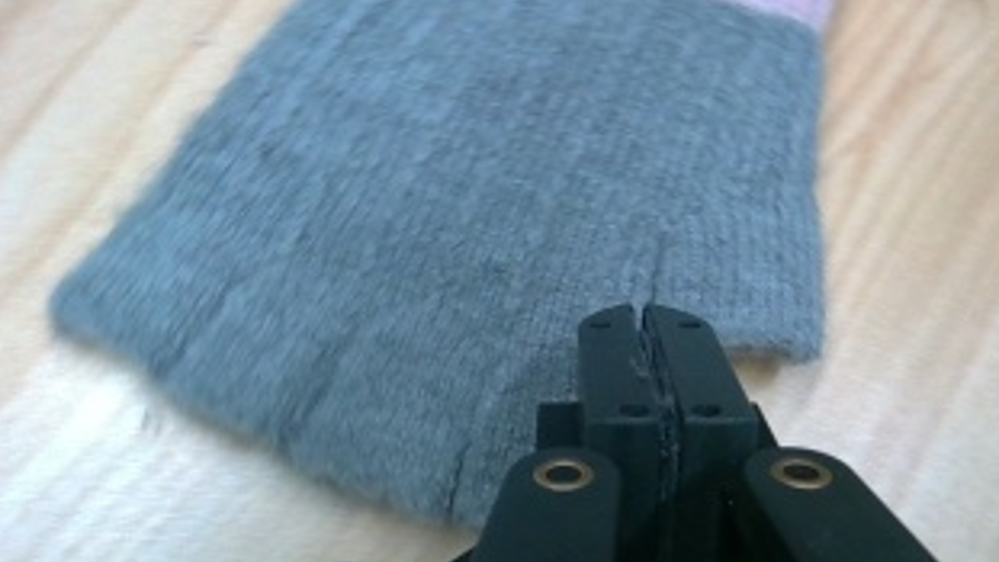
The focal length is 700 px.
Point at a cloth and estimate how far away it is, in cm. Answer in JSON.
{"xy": [470, 168], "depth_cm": 12.8}
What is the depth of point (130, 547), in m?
0.102
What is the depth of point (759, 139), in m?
0.138
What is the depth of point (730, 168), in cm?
13.5
